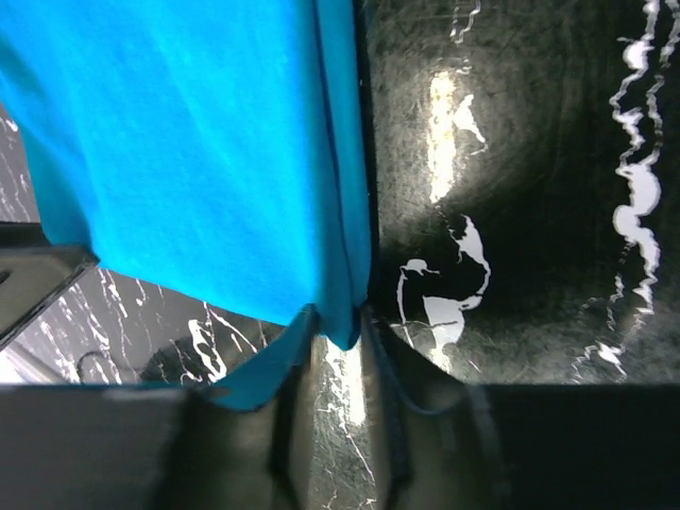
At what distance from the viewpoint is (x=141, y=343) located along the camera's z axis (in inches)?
11.65

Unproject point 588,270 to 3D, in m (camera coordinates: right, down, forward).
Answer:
(0.060, 0.003, 0.102)

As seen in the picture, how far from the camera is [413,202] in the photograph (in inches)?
4.76

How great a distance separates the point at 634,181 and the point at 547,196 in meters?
0.018

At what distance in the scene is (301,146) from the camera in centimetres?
11.7

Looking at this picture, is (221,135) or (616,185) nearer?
(616,185)

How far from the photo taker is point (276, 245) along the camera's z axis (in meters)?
0.143

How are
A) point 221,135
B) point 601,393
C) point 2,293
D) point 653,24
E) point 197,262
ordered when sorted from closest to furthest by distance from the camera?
point 601,393, point 653,24, point 221,135, point 197,262, point 2,293

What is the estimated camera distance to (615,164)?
0.291 feet

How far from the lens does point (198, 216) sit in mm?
160

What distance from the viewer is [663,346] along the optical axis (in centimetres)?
9.9

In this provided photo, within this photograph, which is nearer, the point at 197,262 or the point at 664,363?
the point at 664,363

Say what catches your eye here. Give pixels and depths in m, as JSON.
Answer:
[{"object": "hem", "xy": [342, 319], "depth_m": 0.139}]

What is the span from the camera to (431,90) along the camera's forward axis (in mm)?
104

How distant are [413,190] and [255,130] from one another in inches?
2.03

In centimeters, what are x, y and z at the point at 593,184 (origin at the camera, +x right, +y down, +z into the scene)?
(5.6, -1.7, 9.3)

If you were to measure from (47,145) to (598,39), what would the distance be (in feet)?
0.768

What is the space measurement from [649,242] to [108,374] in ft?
1.385
